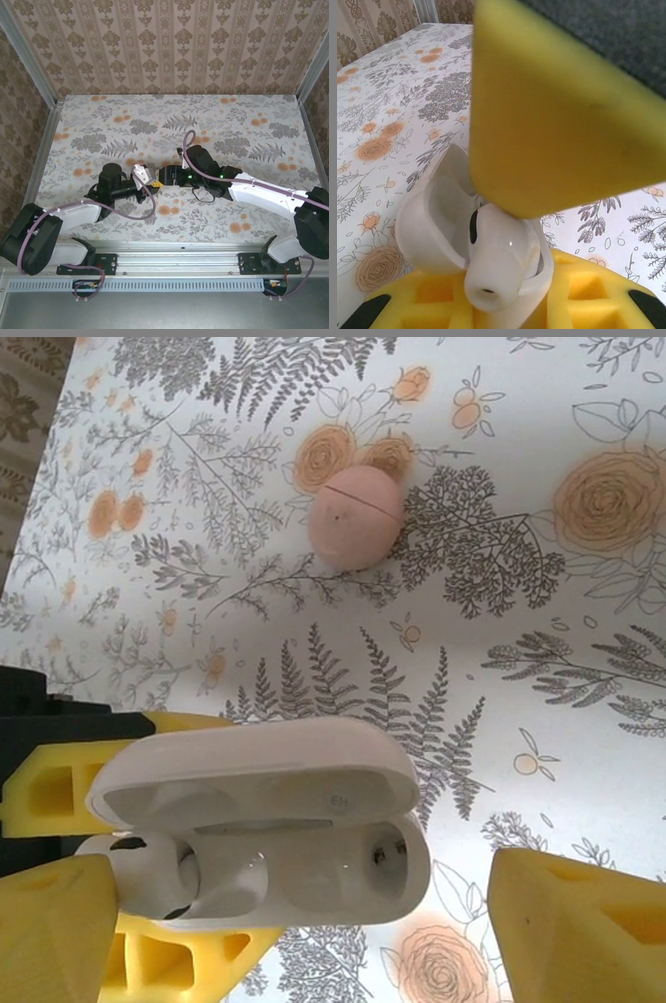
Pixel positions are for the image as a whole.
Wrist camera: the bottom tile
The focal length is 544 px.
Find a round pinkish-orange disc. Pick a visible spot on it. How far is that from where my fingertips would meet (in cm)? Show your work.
Where the fingertips would meet: pixel (303, 876), depth: about 9.3 cm
Round pinkish-orange disc: pixel (358, 519), depth: about 24.7 cm
Forward = object depth - fingertip depth = 24.7 - 9.3 = 15.4 cm
Right of the fingertips: about 2.7 cm
Down from the fingertips: about -10.4 cm
Distance = sqrt(forward^2 + right^2 + down^2) = sqrt(15.4^2 + 2.7^2 + (-10.4)^2) = 18.8 cm
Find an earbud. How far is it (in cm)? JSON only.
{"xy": [156, 880], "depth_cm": 9.8}
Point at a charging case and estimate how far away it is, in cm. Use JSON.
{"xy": [267, 781], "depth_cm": 9.0}
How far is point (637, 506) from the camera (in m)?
0.196
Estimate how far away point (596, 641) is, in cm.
19.7
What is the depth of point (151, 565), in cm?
37.6
